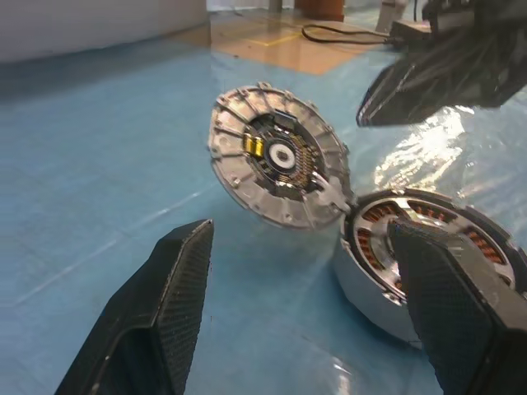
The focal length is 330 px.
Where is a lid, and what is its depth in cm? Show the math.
Pixel: (281, 160)
Edges: (231, 91), (326, 225)
Size in pixels = √((326 − 231)² + (225 − 91)²) = 164 px
True size ≈ 8.9 cm
Depth = focal length × true size / size in pixels = 330 × 8.9 / 164 = 17.9 cm
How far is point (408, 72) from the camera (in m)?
0.151
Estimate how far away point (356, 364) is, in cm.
15.4
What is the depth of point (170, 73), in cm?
46.6
